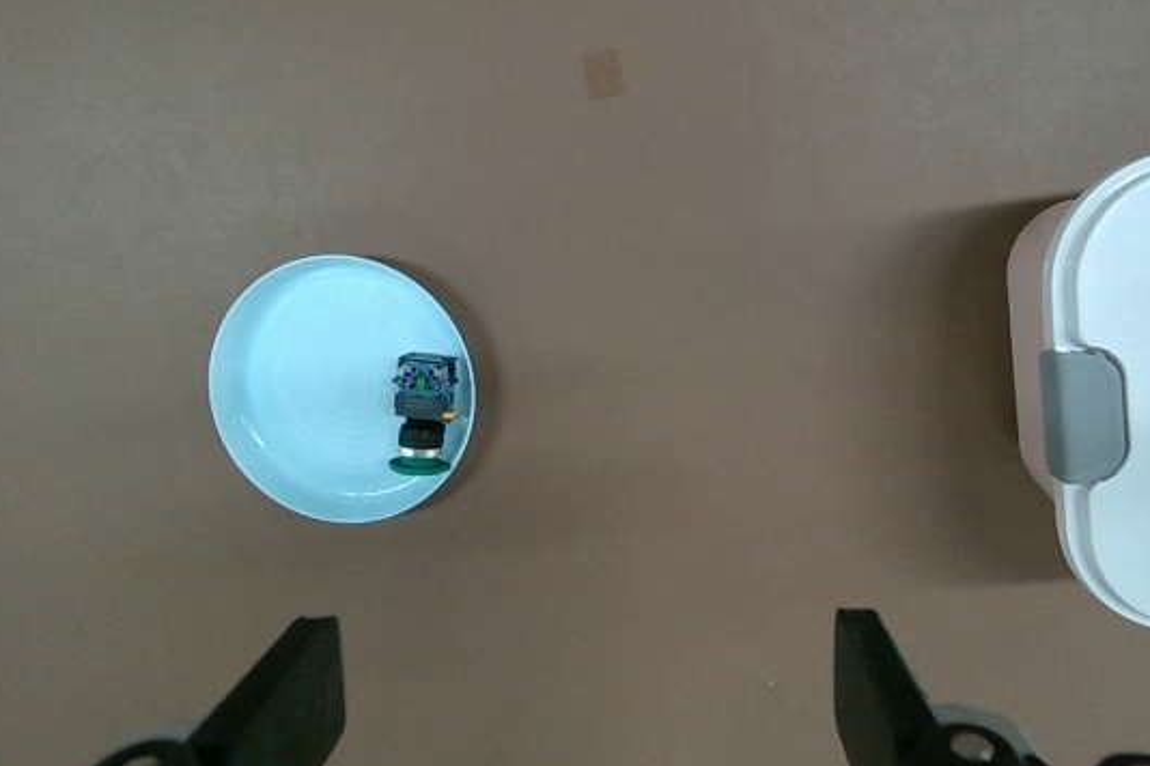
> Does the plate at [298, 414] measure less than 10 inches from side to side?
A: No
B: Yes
B
